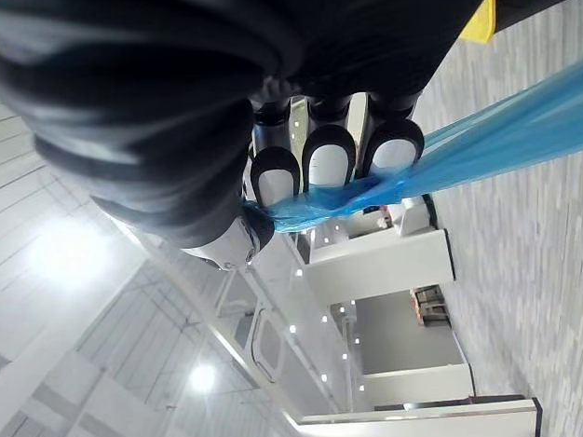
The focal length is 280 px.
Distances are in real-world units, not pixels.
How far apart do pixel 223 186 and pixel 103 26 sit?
0.040m

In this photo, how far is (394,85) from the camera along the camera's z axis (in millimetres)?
79

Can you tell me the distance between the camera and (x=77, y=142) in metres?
0.046

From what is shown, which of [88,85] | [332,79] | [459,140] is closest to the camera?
[88,85]

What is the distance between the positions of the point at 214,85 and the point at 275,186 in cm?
5.7

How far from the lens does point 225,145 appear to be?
0.061m

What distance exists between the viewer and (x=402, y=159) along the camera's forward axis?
0.339 feet

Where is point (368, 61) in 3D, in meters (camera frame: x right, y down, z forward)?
(0.018, -0.036, 0.067)

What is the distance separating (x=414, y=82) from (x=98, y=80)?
0.241 feet

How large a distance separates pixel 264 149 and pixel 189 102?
0.184 ft

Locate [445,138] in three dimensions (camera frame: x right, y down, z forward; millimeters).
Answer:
(53, -28, 100)

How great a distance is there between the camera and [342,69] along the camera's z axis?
6.8cm

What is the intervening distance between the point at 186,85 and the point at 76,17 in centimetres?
1.5

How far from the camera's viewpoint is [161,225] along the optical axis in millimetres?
70

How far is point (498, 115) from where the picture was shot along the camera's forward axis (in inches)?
3.49

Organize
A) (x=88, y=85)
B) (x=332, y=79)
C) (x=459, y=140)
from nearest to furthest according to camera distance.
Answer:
(x=88, y=85), (x=332, y=79), (x=459, y=140)

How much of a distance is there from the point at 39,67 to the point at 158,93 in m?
0.015

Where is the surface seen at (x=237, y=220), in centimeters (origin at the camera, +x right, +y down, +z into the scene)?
(-1.8, 0.1, 9.4)

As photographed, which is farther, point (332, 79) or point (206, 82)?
point (332, 79)

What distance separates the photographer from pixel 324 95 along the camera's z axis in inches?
3.05

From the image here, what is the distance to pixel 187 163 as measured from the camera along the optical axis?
5.5 centimetres

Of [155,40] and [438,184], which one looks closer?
[155,40]

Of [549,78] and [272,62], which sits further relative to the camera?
[549,78]
